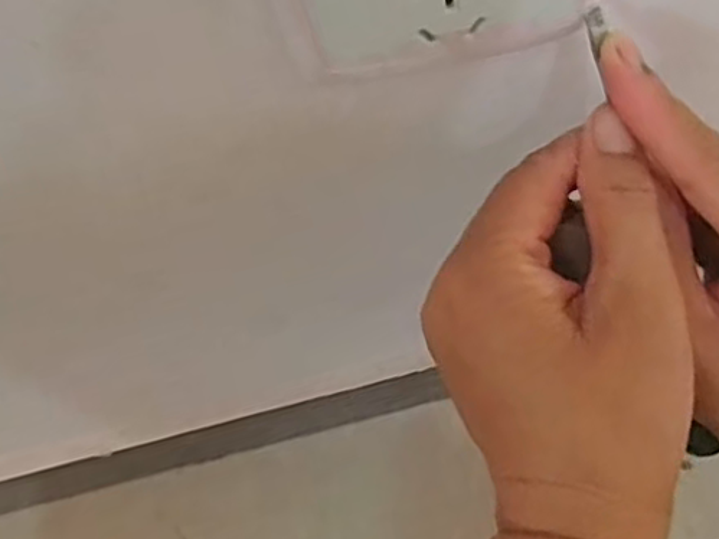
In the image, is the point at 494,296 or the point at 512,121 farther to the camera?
the point at 512,121

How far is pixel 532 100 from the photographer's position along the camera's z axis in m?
0.287

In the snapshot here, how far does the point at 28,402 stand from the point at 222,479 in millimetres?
222

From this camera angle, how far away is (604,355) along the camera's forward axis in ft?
0.703

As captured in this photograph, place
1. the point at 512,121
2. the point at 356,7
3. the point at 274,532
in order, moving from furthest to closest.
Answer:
the point at 274,532 > the point at 512,121 > the point at 356,7

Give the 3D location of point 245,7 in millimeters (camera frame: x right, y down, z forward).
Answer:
(-27, -64, 213)

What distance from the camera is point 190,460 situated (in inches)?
27.81

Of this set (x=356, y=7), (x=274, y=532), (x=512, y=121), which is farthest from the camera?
(x=274, y=532)

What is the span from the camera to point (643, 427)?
8.42 inches

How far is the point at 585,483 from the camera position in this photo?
0.703ft

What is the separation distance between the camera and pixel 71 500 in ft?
2.364

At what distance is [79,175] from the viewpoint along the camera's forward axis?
28.3 centimetres

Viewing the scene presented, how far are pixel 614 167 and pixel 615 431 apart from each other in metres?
0.071

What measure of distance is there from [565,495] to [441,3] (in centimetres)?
12.7

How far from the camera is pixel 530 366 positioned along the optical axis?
0.219 meters

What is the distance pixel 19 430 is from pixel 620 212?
432mm

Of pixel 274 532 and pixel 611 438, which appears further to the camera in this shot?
pixel 274 532

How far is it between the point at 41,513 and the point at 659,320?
0.622m

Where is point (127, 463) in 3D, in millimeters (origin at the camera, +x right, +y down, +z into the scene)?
(-167, 141, 700)

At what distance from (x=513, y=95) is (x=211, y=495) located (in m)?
0.499

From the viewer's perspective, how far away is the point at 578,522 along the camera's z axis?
21.4cm

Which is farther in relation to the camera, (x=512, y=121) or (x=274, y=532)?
(x=274, y=532)

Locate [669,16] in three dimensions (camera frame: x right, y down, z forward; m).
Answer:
(0.094, -0.077, 0.247)
